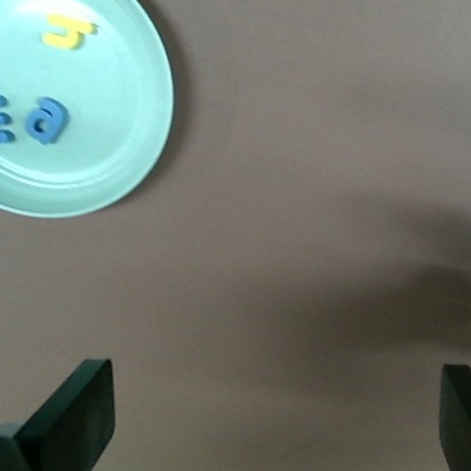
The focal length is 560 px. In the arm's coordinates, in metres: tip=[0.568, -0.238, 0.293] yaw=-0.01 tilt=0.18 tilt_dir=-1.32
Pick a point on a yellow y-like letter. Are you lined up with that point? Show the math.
Yellow y-like letter: at (69, 32)
Going straight down, the gripper lands at: (282, 164)
Error right in the picture ≈ -0.152 m
Error up in the picture ≈ 0.107 m
Picture right, in the arm's axes = (cos(yaw), sin(yaw)) = (cos(-0.01), sin(-0.01)) = (1.000, -0.010)
Picture up, in the arm's axes = (-sin(yaw), cos(yaw)) = (0.010, 1.000)
Move = error right × picture right + error up × picture up = -0.152 × (1.000, -0.010) + 0.107 × (0.010, 1.000) = (-0.151, 0.109) m
Target = tip + move = (0.568, -0.238) + (-0.151, 0.109) = (0.417, -0.129) m
Length of the move = √((-0.151)² + 0.109²) = 0.186 m
Lined up (within 0.02 m)? 0.186 ≥ 0.02, so no
